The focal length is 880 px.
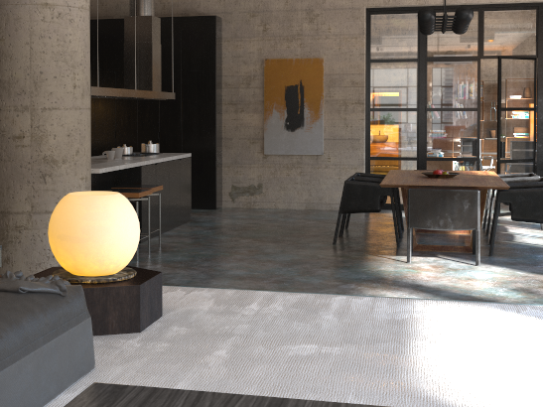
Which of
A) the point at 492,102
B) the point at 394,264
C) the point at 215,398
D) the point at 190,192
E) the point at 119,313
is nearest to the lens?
the point at 215,398

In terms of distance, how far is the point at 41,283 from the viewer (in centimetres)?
337

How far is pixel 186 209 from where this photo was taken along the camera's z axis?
473 inches

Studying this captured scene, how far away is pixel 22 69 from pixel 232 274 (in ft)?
8.89

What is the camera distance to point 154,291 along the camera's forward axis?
443cm

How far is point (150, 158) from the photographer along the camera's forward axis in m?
10.8

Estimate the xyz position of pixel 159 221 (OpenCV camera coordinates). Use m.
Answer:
(-1.26, 0.21, 9.89)

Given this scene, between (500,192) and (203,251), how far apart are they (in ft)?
10.5

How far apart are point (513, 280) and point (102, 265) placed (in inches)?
195

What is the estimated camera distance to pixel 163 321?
447cm

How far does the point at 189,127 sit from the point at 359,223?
3.25 meters

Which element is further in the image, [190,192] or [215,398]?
[190,192]

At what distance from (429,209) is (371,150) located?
4.91m

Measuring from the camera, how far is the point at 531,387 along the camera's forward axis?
3.52 metres

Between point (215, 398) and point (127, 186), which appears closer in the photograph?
point (215, 398)

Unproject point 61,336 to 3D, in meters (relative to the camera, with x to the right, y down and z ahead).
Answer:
(-0.79, 0.50, 3.30)

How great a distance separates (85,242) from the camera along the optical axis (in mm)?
4187

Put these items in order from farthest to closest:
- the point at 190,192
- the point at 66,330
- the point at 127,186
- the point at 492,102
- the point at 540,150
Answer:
the point at 492,102 > the point at 540,150 > the point at 190,192 > the point at 127,186 > the point at 66,330

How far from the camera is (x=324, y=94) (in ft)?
44.8

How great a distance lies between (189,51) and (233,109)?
1179 millimetres

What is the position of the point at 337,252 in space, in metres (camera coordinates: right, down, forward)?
(0.70, 0.52, 9.66)

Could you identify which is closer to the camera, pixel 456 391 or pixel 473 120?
pixel 456 391

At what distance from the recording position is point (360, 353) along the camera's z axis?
3.94 meters
